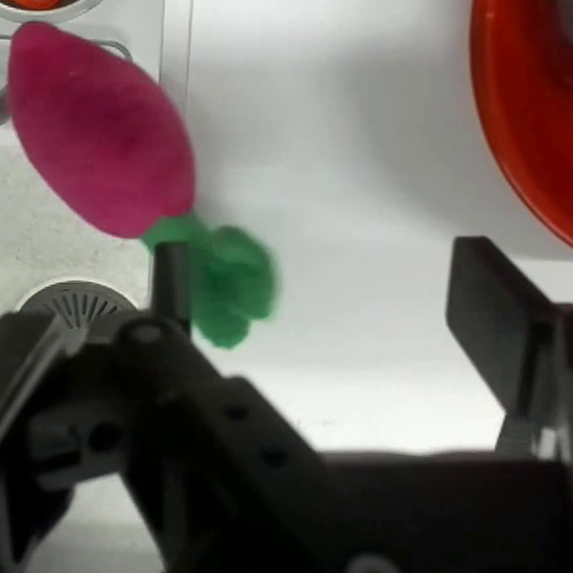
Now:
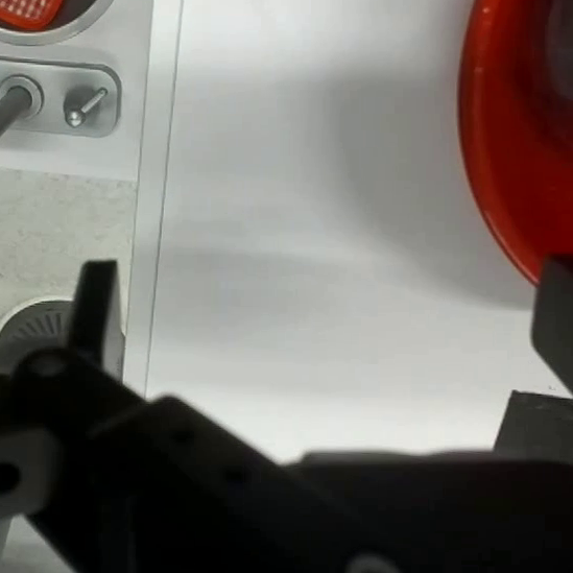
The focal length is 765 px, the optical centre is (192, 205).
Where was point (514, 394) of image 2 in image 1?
hidden
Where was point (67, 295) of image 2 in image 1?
[83, 276]
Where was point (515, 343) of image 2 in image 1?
hidden
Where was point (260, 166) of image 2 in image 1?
[275, 124]
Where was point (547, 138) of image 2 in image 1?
[559, 86]
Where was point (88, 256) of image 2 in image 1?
[106, 235]
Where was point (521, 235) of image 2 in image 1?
[534, 178]
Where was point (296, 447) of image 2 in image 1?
[317, 402]
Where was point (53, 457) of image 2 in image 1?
on the gripper
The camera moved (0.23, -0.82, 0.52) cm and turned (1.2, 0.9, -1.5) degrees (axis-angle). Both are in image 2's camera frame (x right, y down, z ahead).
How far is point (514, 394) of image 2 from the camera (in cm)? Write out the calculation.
Match in image 1: hidden, so can't triangulate
Estimated depth: about 28.2 cm
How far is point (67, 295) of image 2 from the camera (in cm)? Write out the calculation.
Match in image 1: (83, 276)
Lens distortion: small
Without the rotation = (83, 276) rotated by (-1.2, -0.9, 1.5) degrees = (68, 289)
Disparity in y = 289 - 295 = -6 px, too small to triangulate
Estimated depth: about 122.9 cm
